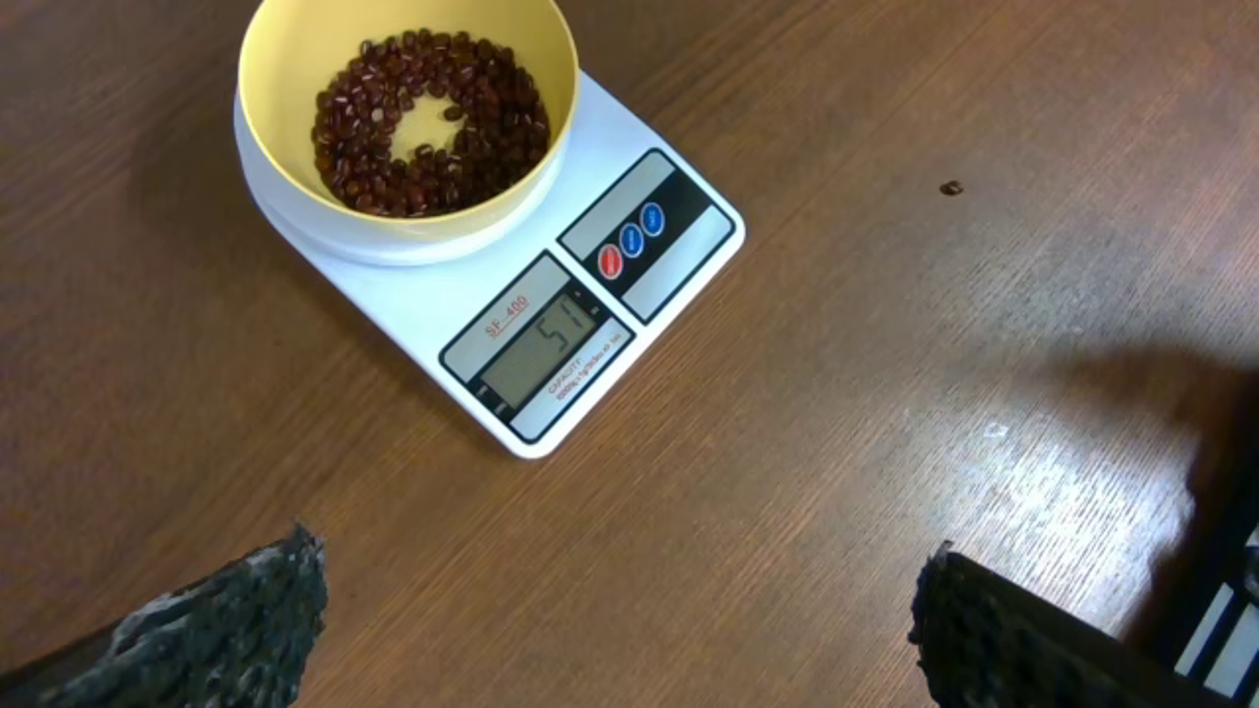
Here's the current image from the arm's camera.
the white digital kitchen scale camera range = 27.8cm
